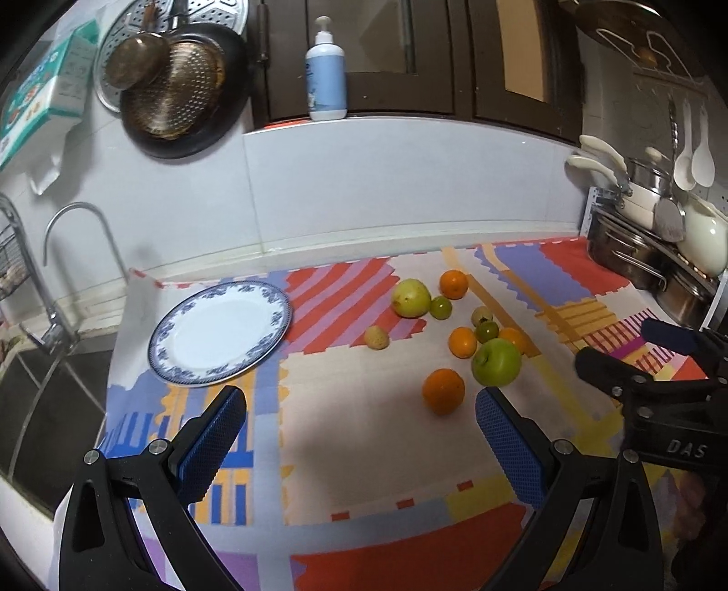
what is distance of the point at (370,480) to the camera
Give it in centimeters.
I'd estimate 19.4 cm.
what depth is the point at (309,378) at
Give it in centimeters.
Roughly 28.5 cm from the viewpoint.
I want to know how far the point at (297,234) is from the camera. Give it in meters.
0.445 m from the camera.
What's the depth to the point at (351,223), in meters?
0.452 m or so.
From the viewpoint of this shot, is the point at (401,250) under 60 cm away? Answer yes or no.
Yes
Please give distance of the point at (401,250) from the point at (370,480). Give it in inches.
Roughly 14.9 in.
